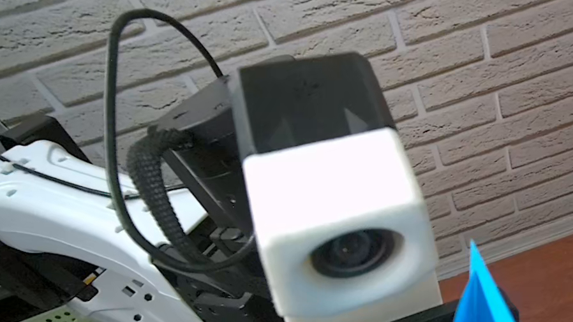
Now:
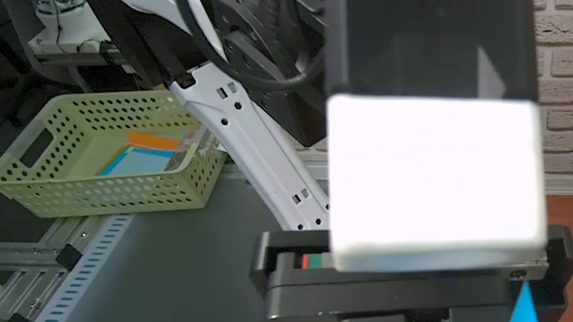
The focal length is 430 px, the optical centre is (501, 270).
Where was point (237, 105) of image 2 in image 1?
[147, 297]
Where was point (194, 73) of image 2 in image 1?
[95, 282]
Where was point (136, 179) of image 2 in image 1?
out of view
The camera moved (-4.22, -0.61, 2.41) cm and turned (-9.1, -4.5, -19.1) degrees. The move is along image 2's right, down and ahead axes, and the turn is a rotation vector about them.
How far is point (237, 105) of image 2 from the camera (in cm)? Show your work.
In image 1: (147, 297)
Lens distortion: small, but non-square pixels can throw off triangulation
Depth by eye: about 40.3 cm
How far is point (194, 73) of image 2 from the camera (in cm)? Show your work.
In image 1: (95, 282)
Lens distortion: small, but non-square pixels can throw off triangulation
Depth by eye: about 37.5 cm
